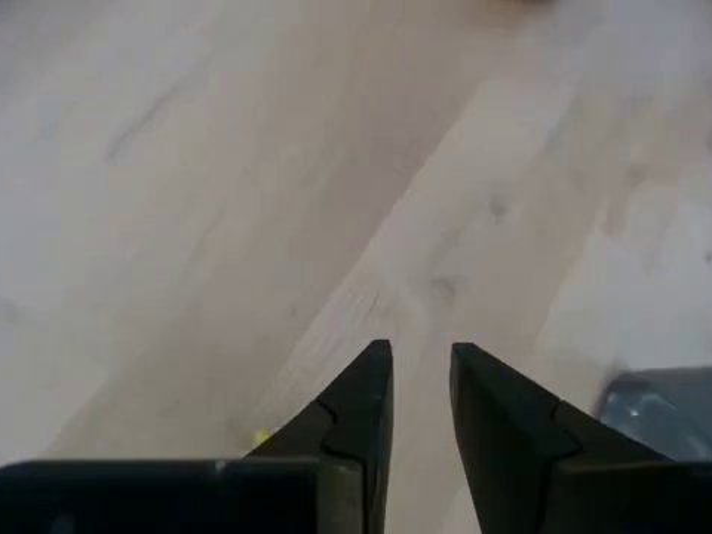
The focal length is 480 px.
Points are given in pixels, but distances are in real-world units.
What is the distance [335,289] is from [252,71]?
0.304ft

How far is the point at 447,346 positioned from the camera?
0.672ft

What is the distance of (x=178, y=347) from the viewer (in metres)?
0.169

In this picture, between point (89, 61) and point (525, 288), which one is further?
point (525, 288)

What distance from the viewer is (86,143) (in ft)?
0.554

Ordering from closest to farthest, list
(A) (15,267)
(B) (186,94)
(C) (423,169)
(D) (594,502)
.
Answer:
(D) (594,502), (A) (15,267), (B) (186,94), (C) (423,169)

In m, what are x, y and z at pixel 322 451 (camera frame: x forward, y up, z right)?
(0.060, -0.023, -0.004)

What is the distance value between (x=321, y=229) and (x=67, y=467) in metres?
0.160

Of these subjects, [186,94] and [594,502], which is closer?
[594,502]

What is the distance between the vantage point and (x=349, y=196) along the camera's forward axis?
0.199m

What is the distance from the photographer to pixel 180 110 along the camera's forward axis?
0.181 meters

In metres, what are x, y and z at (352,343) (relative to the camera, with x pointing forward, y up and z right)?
(0.191, -0.030, -0.001)

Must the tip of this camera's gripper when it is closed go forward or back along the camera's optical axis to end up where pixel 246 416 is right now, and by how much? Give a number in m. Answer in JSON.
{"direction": "forward", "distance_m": 0.065}

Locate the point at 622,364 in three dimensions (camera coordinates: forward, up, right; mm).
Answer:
(237, -49, 135)

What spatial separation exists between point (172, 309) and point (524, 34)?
8.51 inches

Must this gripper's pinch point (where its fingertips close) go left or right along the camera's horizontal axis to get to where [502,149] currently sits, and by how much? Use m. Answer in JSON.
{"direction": "right", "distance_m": 0.056}

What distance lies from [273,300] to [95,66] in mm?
104

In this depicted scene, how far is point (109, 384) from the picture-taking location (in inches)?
6.32

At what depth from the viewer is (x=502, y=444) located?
0.237 ft

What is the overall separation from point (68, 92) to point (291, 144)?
0.257ft

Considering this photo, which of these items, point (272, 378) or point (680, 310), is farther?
point (680, 310)

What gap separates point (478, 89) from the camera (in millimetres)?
230

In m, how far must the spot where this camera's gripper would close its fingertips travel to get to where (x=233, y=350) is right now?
0.089

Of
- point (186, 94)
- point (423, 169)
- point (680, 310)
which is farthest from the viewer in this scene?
point (680, 310)

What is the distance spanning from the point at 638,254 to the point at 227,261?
212mm

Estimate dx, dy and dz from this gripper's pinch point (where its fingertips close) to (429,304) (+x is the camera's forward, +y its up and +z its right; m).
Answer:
(0.096, 0.004, 0.017)

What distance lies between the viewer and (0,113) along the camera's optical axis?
0.529ft
